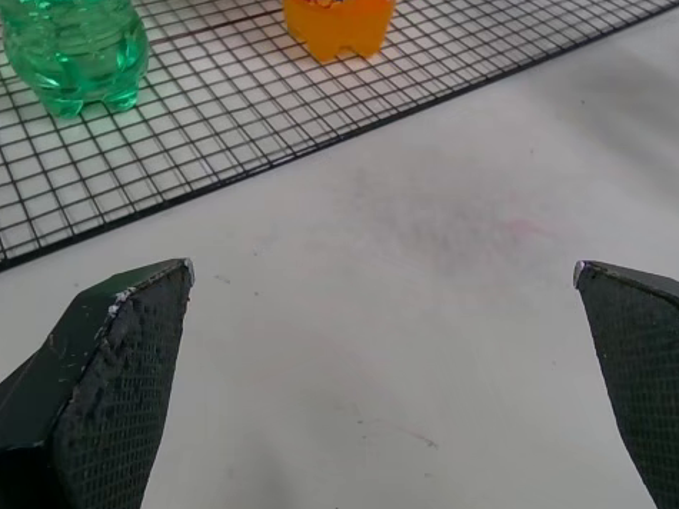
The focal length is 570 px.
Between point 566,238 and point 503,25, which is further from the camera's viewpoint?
point 503,25

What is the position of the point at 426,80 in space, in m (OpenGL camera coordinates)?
(0.046, 0.093, -0.297)

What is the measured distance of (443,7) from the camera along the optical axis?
1.131 feet

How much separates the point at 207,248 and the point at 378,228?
6.8cm

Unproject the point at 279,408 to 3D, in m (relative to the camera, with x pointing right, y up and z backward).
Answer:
(-0.019, -0.048, -0.177)

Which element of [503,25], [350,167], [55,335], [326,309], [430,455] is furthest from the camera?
[503,25]

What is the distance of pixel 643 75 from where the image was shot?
0.32 metres

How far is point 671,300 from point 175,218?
18.5cm

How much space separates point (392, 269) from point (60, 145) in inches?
6.18

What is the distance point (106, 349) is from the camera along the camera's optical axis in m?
0.07

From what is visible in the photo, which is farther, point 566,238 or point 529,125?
point 529,125

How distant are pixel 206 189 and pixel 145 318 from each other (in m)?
0.16

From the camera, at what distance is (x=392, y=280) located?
21.4 cm

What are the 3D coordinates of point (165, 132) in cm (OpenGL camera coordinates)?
(-8.0, 5.6, -25.6)

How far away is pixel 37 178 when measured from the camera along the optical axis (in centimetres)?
23.2

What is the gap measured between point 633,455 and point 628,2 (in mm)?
375

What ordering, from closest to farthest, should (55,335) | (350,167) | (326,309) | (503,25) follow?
(55,335) < (326,309) < (350,167) < (503,25)

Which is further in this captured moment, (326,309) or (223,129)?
(223,129)

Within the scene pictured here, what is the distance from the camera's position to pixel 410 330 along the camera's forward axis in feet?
0.66

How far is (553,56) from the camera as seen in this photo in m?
0.32

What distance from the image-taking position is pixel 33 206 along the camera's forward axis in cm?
22.2

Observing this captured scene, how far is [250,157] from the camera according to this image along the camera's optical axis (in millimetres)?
249

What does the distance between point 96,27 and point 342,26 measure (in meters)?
0.12
